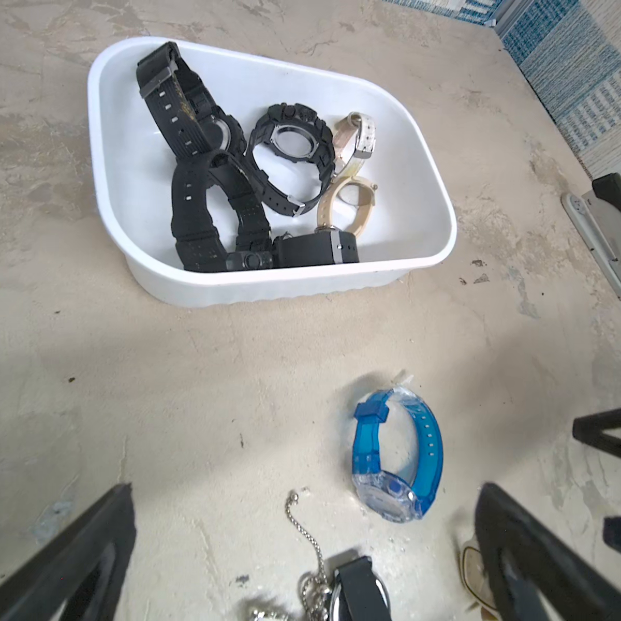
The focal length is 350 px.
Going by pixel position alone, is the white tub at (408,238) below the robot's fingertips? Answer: No.
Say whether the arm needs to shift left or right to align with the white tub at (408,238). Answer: Right.
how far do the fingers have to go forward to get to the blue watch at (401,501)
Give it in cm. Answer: ~6.8 centimeters.
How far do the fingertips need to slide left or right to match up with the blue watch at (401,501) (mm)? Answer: Right by 55 millimeters.
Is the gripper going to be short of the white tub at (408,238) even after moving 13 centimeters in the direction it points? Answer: Yes.
